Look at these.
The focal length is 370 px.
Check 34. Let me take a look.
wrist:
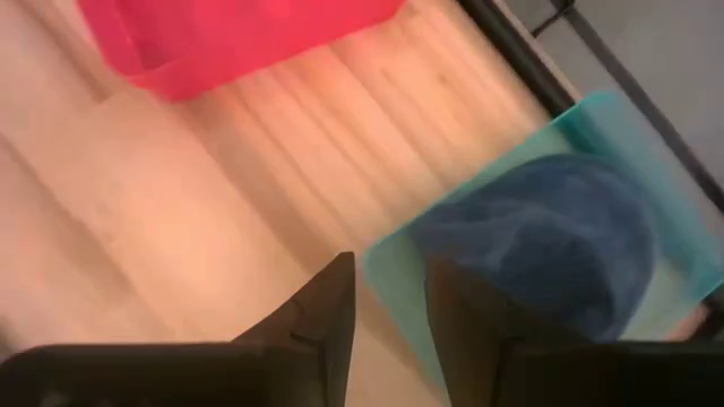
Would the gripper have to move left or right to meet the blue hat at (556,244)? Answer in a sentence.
Aligning the TCP with the blue hat at (556,244) requires a shift to the right.
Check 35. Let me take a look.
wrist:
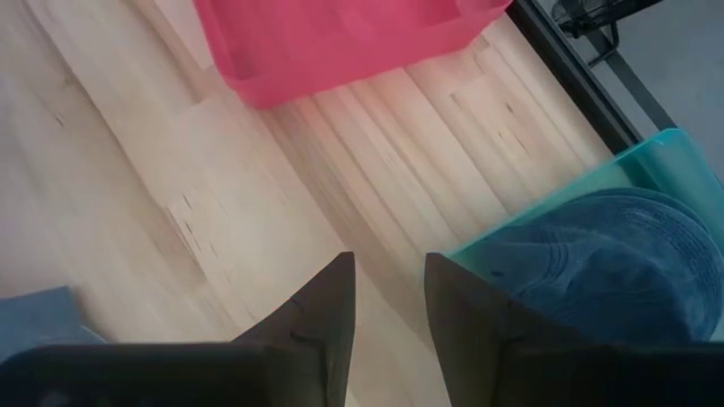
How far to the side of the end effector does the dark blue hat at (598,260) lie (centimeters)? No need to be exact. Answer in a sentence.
To be in line with the dark blue hat at (598,260), the fingertips should slide 16 cm right.
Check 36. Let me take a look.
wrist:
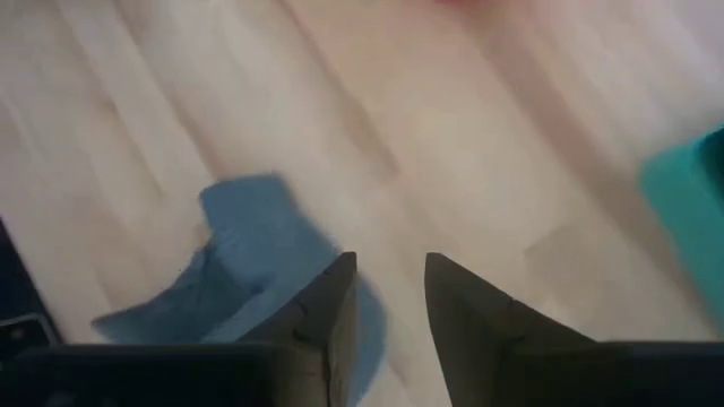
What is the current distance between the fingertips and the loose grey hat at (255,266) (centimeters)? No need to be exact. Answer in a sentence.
From the end effector fingertips to the loose grey hat at (255,266) it is 16 cm.
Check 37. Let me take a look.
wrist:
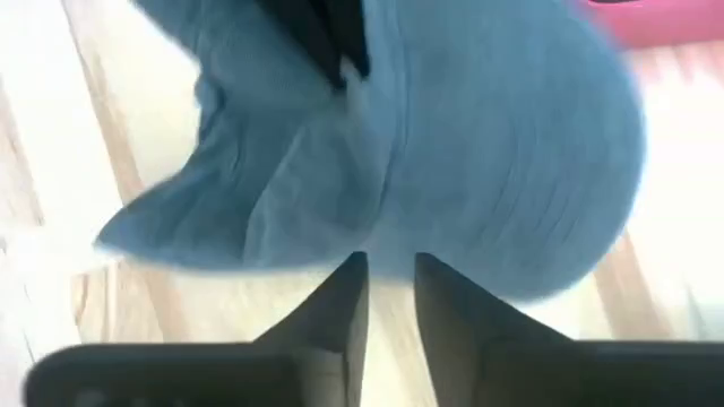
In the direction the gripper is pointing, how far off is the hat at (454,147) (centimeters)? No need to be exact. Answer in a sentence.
The hat at (454,147) lies ahead of the gripper tips, along the gripper axis, by 2 cm.
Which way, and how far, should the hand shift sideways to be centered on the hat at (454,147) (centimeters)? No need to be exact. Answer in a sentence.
The off-center distance of the hat at (454,147) from the gripper centerline is 2 cm right.
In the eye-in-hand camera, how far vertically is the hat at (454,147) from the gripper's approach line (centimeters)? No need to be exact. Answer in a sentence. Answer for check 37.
In the end effector's frame, the hat at (454,147)'s up/down displacement from the approach line is 3 cm up.
